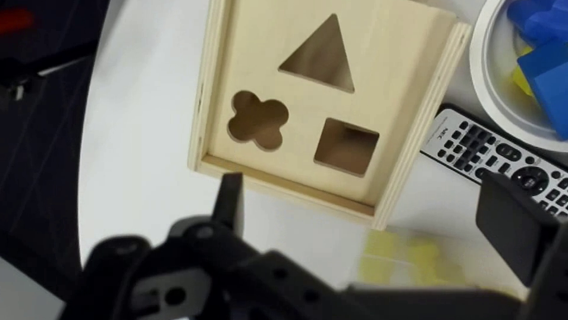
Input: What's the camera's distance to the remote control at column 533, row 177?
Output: approx. 367 millimeters
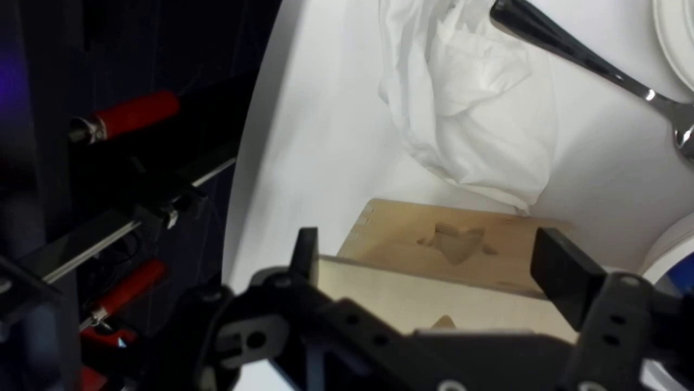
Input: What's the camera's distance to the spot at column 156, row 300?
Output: approx. 1883 millimeters
